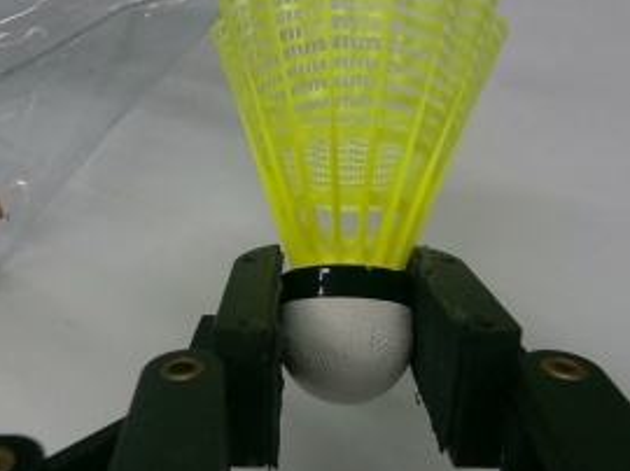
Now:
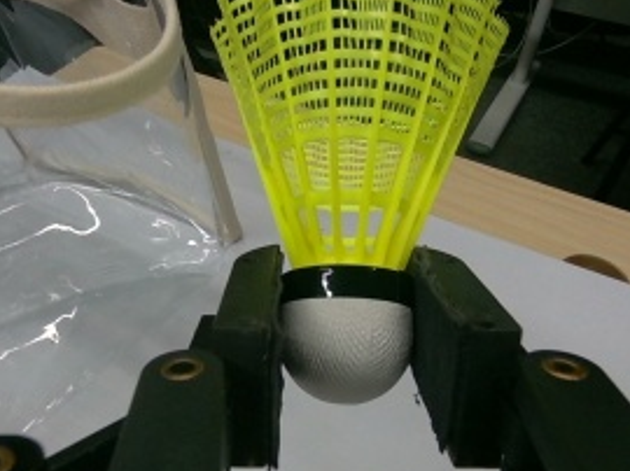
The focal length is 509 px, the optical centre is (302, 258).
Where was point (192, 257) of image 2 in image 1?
hidden
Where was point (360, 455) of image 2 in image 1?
[548, 178]
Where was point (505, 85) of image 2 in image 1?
out of view
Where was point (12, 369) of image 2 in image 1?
[41, 135]
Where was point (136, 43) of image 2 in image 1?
out of view
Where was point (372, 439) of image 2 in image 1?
[560, 159]
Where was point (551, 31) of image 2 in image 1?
out of view
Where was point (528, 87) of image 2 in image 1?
out of view
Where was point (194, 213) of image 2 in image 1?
out of view
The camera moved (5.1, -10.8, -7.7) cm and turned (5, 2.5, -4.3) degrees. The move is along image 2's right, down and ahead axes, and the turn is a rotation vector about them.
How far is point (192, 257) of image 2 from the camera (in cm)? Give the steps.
In image 1: hidden, so can't triangulate
Depth by eye ≈ 34.7 cm
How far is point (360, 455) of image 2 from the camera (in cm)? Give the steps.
In image 1: (548, 178)
Lens distortion: small
Corrected for the turn = (548, 178) rotated by (-5, -2.5, 4.3) degrees = (523, 241)
Parallax in y = 241 - 455 = -214 px
Pixels from centre = 241 - 258 = -17 px
Depth = (focal length × move down - pixels from centre × move ahead) / parallax = (509 × (-10.8) - (-17) × (-7.7)) / (-214) = (-5497.2 - 130.9) / (-214) = -5628.1 / (-214) = 26.3 cm
